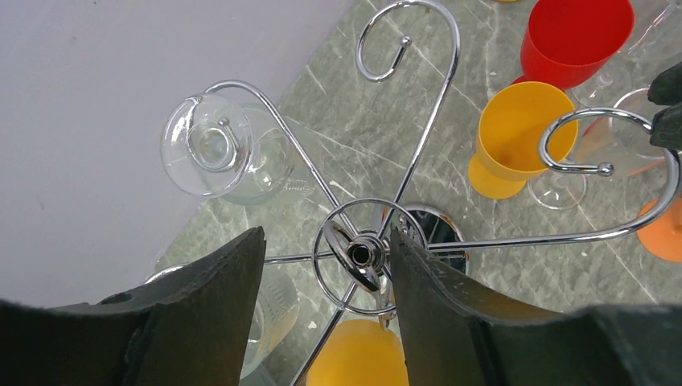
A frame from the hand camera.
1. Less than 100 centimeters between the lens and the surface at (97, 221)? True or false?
True
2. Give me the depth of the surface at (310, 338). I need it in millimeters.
491 millimeters
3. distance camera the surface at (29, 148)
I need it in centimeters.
34.1 centimeters
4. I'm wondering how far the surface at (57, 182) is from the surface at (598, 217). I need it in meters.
0.636 meters
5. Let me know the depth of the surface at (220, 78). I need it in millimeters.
465 millimeters
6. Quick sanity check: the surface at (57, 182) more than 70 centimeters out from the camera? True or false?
False
